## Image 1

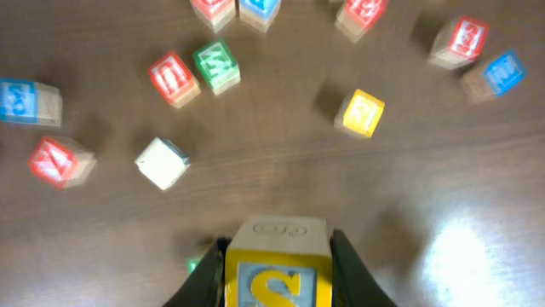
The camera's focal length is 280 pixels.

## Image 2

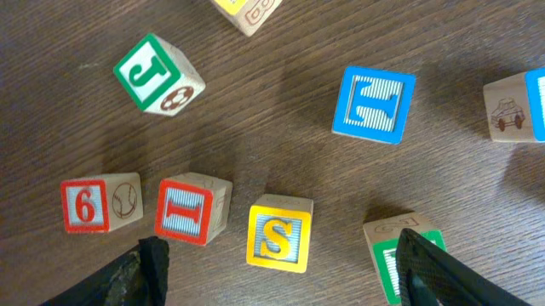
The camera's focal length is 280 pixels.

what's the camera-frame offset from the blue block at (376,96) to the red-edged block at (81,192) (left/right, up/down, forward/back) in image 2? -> 154 millimetres left, 48 millimetres down and 33 millimetres forward
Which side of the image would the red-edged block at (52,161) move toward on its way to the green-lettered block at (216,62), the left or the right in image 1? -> right
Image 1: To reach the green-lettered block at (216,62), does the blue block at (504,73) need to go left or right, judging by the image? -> left
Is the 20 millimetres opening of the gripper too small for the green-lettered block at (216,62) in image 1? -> yes
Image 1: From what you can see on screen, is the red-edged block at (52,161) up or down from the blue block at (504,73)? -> down
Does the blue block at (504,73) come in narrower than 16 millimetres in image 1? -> no
